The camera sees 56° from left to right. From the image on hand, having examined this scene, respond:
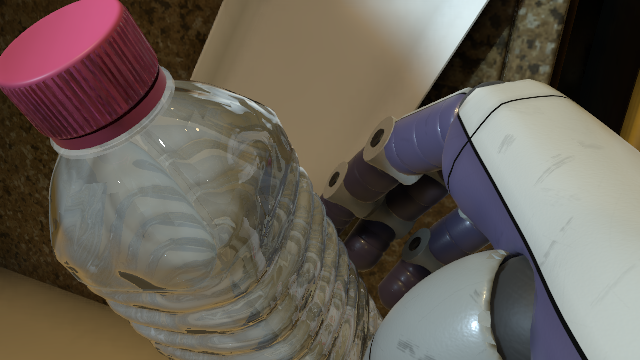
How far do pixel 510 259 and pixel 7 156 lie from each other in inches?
18.20

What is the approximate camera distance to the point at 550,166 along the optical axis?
0.102m

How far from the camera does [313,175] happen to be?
367 millimetres

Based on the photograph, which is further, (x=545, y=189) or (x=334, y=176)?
(x=334, y=176)

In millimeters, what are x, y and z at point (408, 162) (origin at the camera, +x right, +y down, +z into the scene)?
(25, -5, 168)

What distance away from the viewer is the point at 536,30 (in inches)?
11.60

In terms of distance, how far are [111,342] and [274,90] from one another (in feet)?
0.778

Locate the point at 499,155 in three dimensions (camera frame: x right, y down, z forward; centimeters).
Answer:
(3.4, -0.5, 11.4)

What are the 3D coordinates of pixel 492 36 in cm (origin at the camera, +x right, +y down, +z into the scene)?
(8.7, -7.2, 30.3)

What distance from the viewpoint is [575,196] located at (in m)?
0.094

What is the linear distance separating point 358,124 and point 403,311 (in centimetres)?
24.3

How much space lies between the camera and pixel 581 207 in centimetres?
9.2

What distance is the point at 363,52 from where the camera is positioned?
1.076ft

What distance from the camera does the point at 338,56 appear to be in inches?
13.16

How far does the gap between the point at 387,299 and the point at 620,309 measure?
0.133m

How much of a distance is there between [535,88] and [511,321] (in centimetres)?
5.8

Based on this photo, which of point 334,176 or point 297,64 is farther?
point 297,64

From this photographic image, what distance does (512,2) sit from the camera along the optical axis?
0.295 m

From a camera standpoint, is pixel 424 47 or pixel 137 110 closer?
pixel 137 110

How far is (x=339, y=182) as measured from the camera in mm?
195

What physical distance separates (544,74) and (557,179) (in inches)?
8.67

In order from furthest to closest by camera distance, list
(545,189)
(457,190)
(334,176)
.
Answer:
(334,176), (457,190), (545,189)

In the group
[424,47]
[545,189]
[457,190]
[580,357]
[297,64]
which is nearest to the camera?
[580,357]
